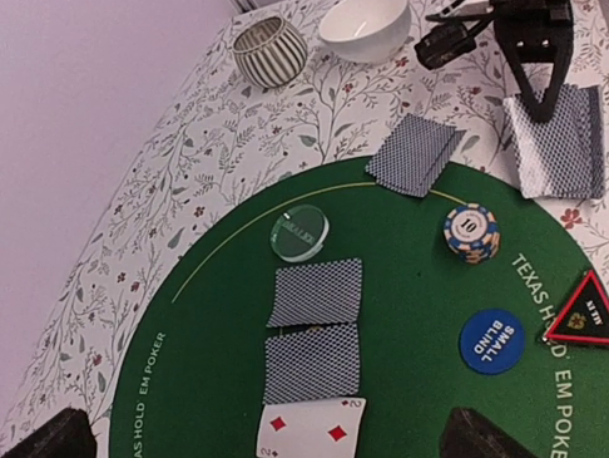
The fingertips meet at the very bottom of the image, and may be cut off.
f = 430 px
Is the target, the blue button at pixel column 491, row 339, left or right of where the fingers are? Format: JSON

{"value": "right"}

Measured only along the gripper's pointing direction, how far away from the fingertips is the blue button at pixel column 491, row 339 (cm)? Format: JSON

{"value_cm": 14.3}

